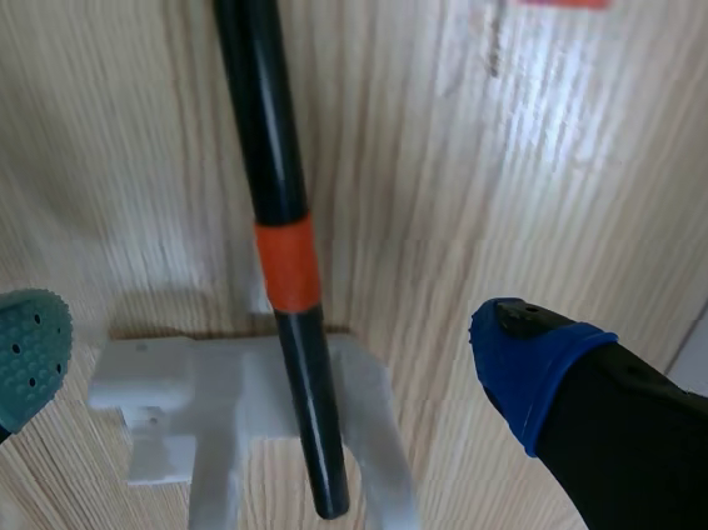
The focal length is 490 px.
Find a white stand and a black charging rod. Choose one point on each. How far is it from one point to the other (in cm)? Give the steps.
White stand: pixel (156, 386), depth: about 13.2 cm
Black charging rod: pixel (273, 149), depth: about 9.3 cm
Offset across the image: about 6.3 cm
Depth offset = 13.2 - 9.3 = 3.9 cm
Straight-line distance = sqrt(offset across the image^2 + depth offset^2) = sqrt(6.3^2 + 3.9^2) = 7.4 cm
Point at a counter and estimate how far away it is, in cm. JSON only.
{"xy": [59, 163], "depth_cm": 11.4}
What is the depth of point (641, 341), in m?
0.170
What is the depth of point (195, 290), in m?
0.140
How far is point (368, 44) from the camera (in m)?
0.104
